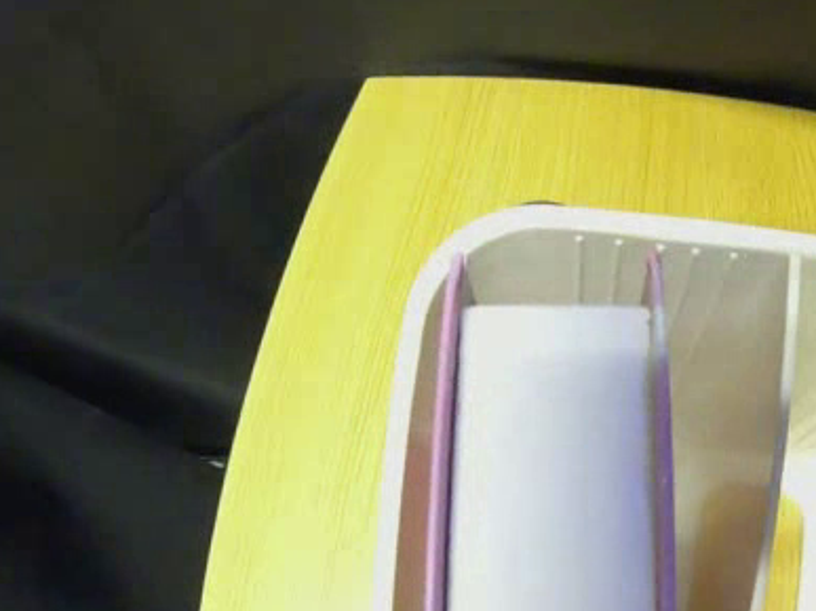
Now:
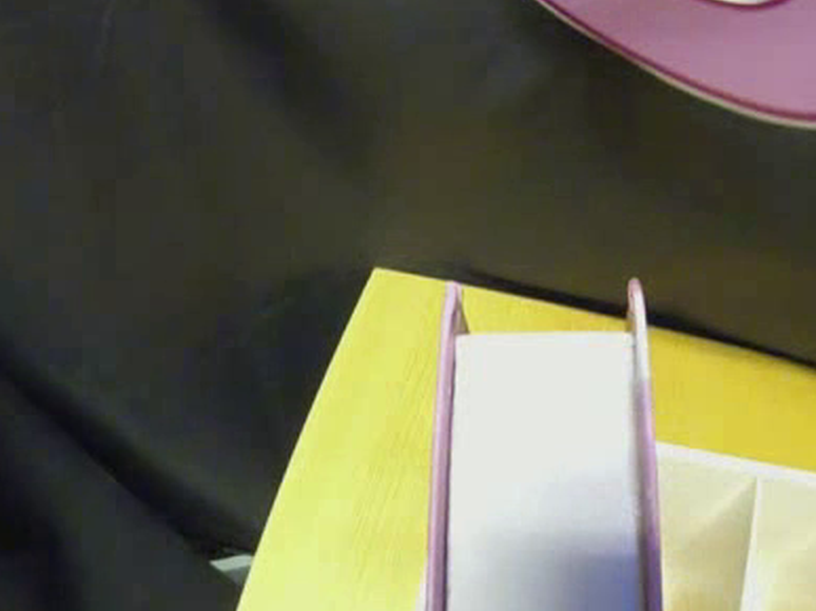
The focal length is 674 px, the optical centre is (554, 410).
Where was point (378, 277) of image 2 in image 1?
[369, 89]
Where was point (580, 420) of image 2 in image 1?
moved
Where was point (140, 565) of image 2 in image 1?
[141, 495]
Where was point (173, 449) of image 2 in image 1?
[133, 346]
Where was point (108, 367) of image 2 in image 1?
[21, 270]
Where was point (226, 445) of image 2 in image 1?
[216, 339]
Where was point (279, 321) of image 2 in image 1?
[243, 163]
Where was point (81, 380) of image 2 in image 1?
out of view
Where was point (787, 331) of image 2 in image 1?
out of view
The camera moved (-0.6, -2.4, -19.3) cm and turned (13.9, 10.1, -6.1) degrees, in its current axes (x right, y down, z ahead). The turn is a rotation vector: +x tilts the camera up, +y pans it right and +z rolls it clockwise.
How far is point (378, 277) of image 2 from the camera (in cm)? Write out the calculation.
Same point in image 1: (369, 89)
Lens distortion: too large to triangulate
Depth: about 59.6 cm
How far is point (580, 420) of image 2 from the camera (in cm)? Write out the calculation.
Same point in image 1: it moved, so can't triangulate
Depth: about 12.9 cm
